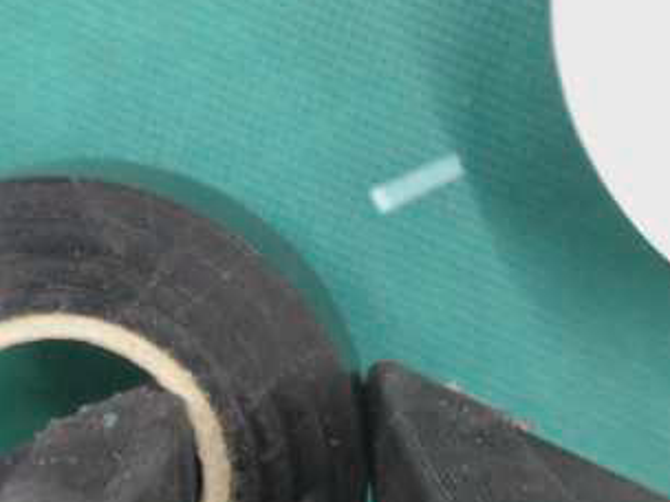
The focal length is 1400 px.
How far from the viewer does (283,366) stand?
15.2 centimetres

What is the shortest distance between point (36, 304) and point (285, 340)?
1.08 inches

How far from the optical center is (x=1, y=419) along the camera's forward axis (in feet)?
0.57

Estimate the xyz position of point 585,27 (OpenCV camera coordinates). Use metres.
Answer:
(0.026, -0.023, 0.150)

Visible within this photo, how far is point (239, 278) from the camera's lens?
5.93 inches

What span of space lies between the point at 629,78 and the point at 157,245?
53mm

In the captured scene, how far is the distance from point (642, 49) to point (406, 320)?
1.74 inches

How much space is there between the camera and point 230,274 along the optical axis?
0.15 metres

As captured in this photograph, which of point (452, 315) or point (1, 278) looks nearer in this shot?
point (1, 278)

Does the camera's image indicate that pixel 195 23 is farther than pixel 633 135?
Yes

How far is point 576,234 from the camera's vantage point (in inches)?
6.68

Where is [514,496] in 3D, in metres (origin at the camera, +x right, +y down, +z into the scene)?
(0.013, 0.018, 0.103)

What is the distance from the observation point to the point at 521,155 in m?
0.17

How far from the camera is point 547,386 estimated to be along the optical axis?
173mm

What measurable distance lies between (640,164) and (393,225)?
3.3 centimetres

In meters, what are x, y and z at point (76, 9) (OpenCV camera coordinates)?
(-0.032, -0.030, 0.174)

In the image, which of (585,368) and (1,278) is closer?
(1,278)

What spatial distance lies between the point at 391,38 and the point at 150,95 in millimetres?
30

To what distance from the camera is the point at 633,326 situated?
17.1 cm

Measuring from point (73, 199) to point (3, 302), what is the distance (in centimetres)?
1.4

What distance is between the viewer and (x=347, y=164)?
0.562 ft
